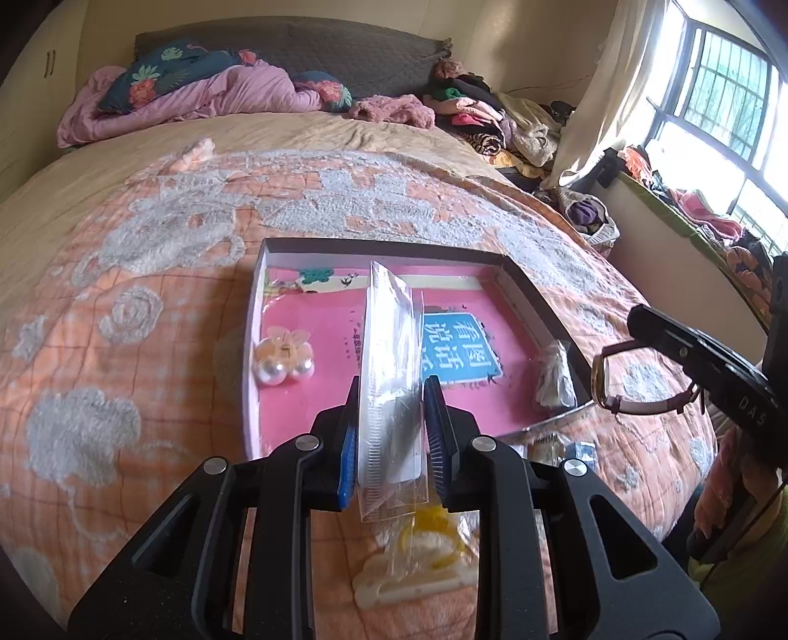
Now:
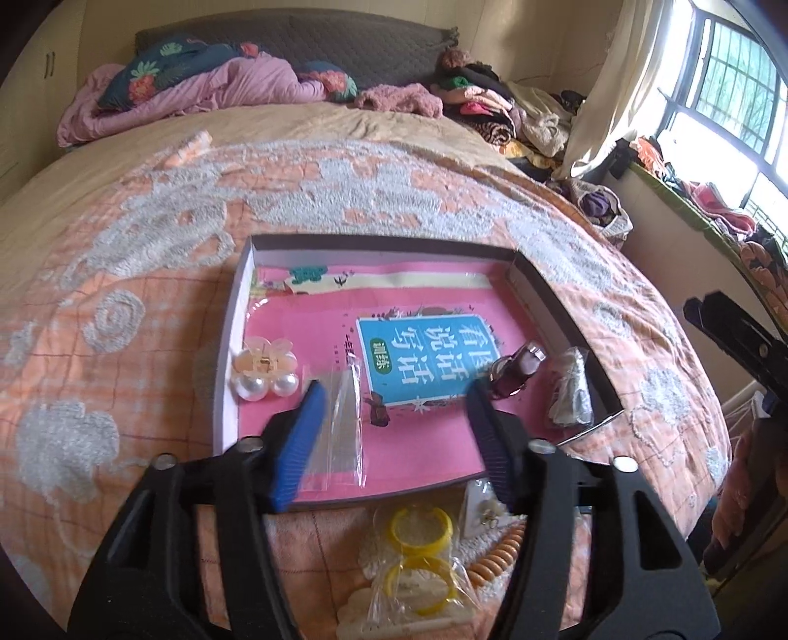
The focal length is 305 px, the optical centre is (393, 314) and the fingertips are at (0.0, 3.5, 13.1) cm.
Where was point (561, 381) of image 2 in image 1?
[546, 369]
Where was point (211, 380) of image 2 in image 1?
[233, 367]
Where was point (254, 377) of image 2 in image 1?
[276, 362]
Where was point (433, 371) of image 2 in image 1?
[432, 360]
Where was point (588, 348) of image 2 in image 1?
[571, 342]
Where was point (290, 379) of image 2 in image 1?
[307, 365]
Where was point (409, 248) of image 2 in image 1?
[407, 253]
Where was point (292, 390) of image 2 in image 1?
[309, 374]
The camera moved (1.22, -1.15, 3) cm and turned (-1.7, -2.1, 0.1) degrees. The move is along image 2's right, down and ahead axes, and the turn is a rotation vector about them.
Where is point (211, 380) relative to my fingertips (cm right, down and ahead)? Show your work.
In image 1: (233, 367)
Lens distortion: too large to triangulate
Estimated depth ≈ 18.6 cm
Right of the camera ≈ -13.0 cm
Down from the camera ≈ 4.7 cm
From the fingertips = (right, down, depth) - fingertips = (-13.0, 4.7, 18.6) - (0.0, 3.5, 13.1) = (-13.0, 1.2, 5.5) cm
If I closed now, would that point be between the fingertips? no
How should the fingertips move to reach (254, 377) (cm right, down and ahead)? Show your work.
In image 1: (276, 362)
Lens distortion: too large to triangulate
Estimated depth ≈ 17.5 cm
Right of the camera ≈ -8.8 cm
Down from the camera ≈ 4.0 cm
From the fingertips = (right, down, depth) - fingertips = (-8.8, 4.0, 17.5) - (0.0, 3.5, 13.1) = (-8.8, 0.5, 4.4) cm
If I closed now, would that point be between the fingertips? no
